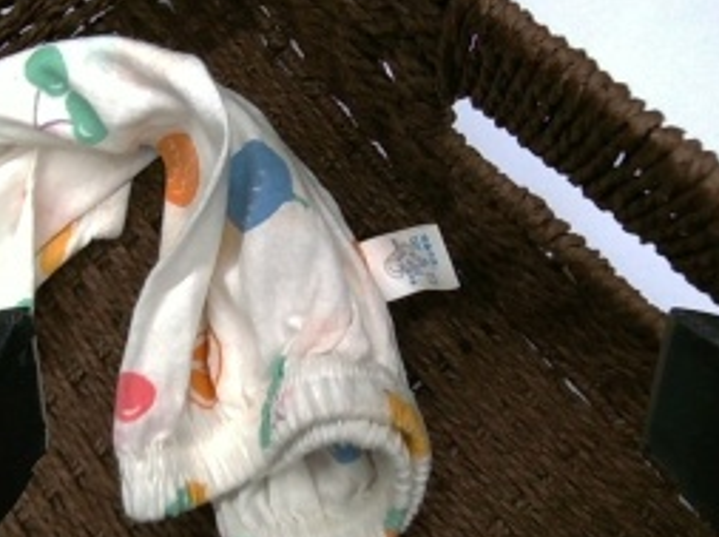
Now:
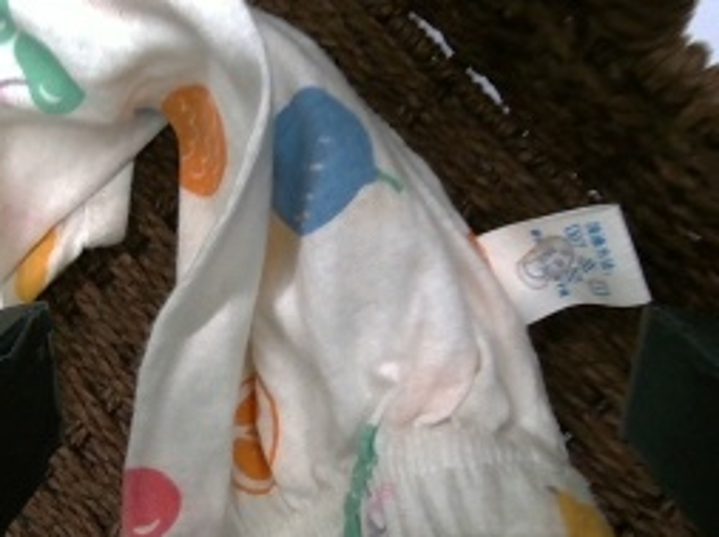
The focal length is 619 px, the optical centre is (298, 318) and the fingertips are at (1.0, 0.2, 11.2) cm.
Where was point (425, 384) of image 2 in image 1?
[316, 328]
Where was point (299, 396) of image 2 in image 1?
[238, 341]
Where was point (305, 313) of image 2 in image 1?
[243, 282]
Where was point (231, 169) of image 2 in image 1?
[201, 188]
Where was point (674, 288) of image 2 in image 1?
[488, 286]
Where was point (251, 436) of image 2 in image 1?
[203, 369]
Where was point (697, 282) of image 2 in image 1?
[497, 280]
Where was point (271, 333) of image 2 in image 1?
[221, 297]
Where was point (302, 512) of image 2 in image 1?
[234, 419]
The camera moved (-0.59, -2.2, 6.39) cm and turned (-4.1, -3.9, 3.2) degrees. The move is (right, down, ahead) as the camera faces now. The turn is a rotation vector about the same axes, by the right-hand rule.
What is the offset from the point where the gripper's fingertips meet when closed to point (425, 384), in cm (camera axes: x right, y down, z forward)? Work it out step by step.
Same point in image 1: (316, 328)
Lens distortion: small
Corrected for the turn = (316, 328) rotated by (4.1, 3.9, -3.2) degrees = (358, 281)
Parallax in y = 281 − 384 = -103 px
Pixels from centre = 281 − 318 = -37 px
Depth = (focal length × move down − pixels from centre × move ahead) / parallax = (619 × (-2.2) − (-37) × 6.39) / (-103) = (-1361.8 − (-236.43)) / (-103) = -1125.37 / (-103) = 10.9 cm
Right of the camera = (x − centre x) × depth / focal length = (425 − 298) × 10.9 / 619 = 2.2 cm
Down from the camera = (y − centre y) × depth / focal length = (384 − 318) × 10.9 / 619 = 1.2 cm
From the fingertips = (right, down, depth) − fingertips = (2.2, 1.2, 10.9) − (1.0, 0.2, 11.2) = (1.2, 1.0, -0.3) cm
Is that point where the fingertips would close? yes
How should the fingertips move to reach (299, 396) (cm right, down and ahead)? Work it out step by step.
Same point in image 1: (238, 341)
Lens distortion: small
Corrected for the turn = (238, 341) rotated by (4.1, 3.9, -3.2) degrees = (280, 299)
Parallax in y = 299 − 396 = -97 px
Pixels from centre = 299 − 318 = -19 px
Depth = (focal length × move down − pixels from centre × move ahead) / parallax = (619 × (-2.2) − (-19) × 6.39) / (-97) = (-1361.8 − (-121.41)) / (-97) = -1240.39 / (-97) = 12.8 cm
Right of the camera = (x − centre x) × depth / focal length = (299 − 298) × 12.8 / 619 = 0.0 cm
Down from the camera = (y − centre y) × depth / focal length = (396 − 318) × 12.8 / 619 = 1.6 cm
From the fingertips = (right, down, depth) − fingertips = (0.0, 1.6, 12.8) − (1.0, 0.2, 11.2) = (-1.0, 1.4, 1.6) cm
Is that point where the fingertips would close? no
